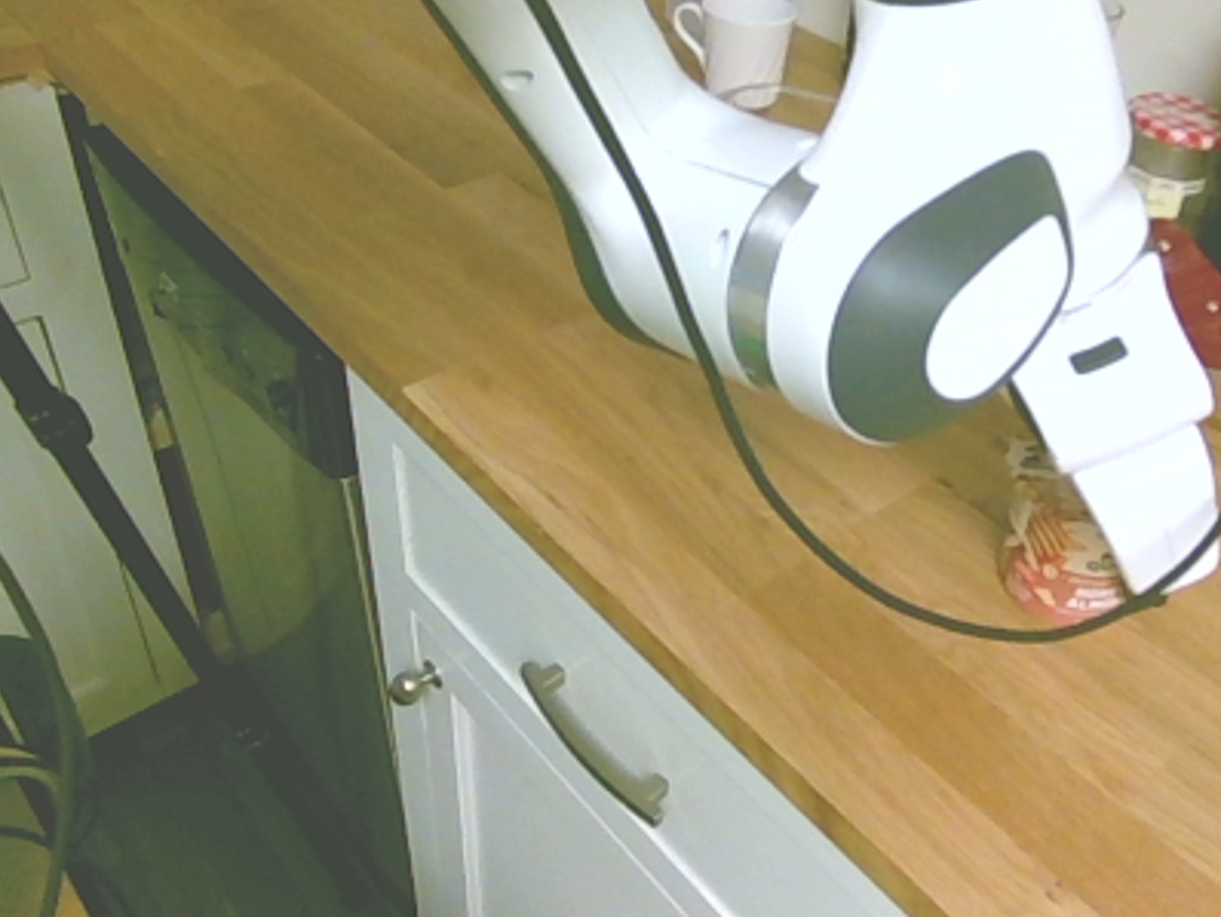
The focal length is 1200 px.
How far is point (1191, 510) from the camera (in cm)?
45.7
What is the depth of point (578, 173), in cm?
43.4
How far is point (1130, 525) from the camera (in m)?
0.46
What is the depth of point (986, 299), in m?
0.38
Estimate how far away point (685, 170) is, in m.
0.43
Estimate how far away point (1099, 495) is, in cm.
45.4
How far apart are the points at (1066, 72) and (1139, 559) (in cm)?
19.3
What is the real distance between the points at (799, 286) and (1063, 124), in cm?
10.6
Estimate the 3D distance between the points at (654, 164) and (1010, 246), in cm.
13.4
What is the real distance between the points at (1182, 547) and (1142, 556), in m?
0.02
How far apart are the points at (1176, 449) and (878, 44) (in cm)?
19.0
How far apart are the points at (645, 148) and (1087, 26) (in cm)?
15.7
